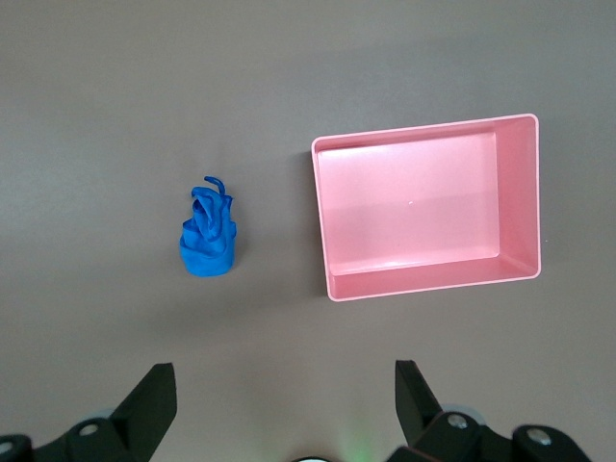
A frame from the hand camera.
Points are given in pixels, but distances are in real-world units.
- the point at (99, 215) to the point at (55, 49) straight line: 26.7 centimeters
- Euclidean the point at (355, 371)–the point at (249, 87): 52.5 centimeters
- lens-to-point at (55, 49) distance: 58.1 centimeters
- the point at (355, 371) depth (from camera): 67.9 centimeters
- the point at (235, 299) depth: 65.6 centimeters
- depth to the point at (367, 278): 61.9 centimeters
